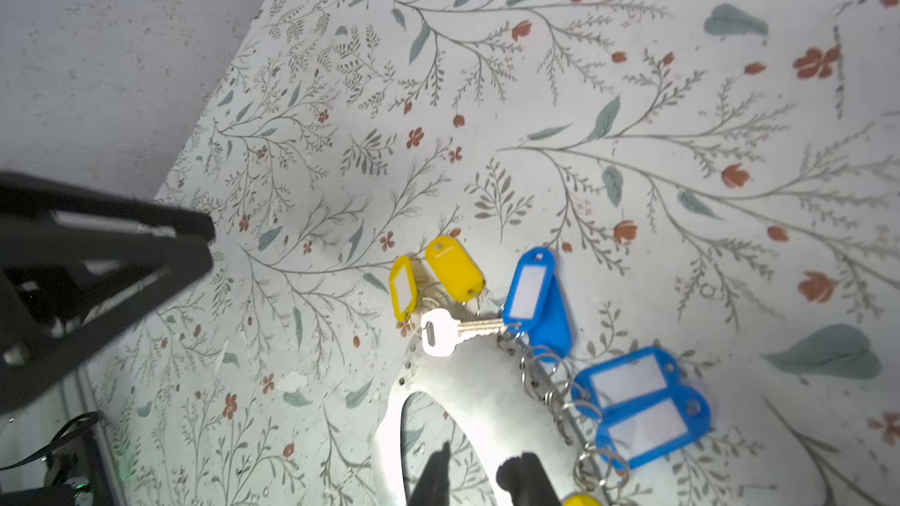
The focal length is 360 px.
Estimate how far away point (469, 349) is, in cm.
20.7
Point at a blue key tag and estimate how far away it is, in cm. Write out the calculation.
Pixel: (536, 266)
Endpoints: (516, 331), (542, 247)
Size in the image = √((542 − 516)² + (331 − 247)²) = 88 px
Actual size ≈ 4.6 cm
Distance from the camera = focal length × actual size ÷ size in the image = 360 × 4.6 ÷ 88 = 18.8 cm
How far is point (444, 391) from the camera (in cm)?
20.7
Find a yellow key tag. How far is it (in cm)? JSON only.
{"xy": [450, 261], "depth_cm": 22.5}
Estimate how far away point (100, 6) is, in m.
0.43
